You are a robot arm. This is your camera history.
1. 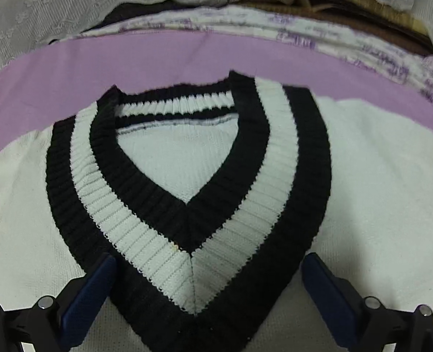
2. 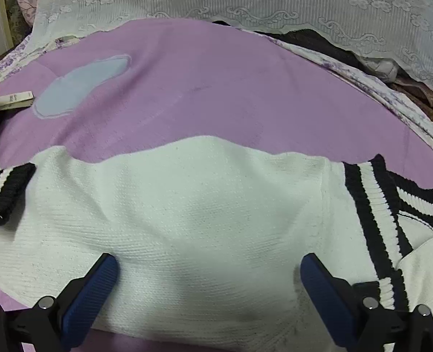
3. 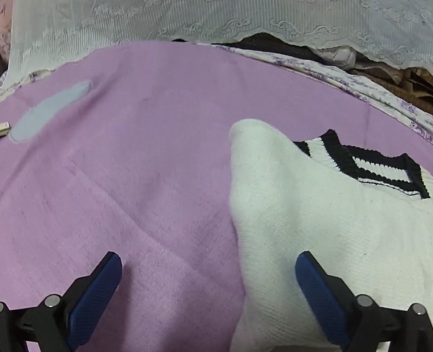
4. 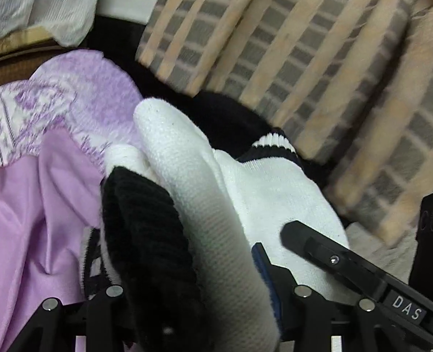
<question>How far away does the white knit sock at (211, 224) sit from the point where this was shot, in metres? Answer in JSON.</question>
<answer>{"answer_m": 0.09}</answer>
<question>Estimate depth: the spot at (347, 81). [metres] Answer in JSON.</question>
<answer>{"answer_m": 0.26}</answer>
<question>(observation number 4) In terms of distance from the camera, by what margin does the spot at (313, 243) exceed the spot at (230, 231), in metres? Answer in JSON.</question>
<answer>{"answer_m": 0.03}</answer>
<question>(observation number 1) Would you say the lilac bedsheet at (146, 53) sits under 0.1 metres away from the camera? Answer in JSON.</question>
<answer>{"answer": false}</answer>
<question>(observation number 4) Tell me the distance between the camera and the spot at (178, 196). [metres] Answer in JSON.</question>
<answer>{"answer_m": 0.09}</answer>
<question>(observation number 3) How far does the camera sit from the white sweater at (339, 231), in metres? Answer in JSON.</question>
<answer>{"answer_m": 0.12}</answer>
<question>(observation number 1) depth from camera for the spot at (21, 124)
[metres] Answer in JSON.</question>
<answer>{"answer_m": 0.19}</answer>
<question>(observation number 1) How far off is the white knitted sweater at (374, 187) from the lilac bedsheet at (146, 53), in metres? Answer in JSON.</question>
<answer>{"answer_m": 0.29}</answer>
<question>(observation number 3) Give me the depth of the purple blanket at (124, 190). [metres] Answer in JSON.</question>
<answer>{"answer_m": 0.15}</answer>
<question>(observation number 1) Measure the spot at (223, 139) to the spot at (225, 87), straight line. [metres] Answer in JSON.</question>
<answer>{"answer_m": 0.07}</answer>
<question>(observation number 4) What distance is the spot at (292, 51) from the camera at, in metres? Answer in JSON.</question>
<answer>{"answer_m": 0.33}</answer>
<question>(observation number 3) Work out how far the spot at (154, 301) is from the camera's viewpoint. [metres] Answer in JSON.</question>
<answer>{"answer_m": 0.10}</answer>
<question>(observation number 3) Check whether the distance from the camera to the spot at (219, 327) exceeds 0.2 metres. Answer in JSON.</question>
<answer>{"answer": false}</answer>
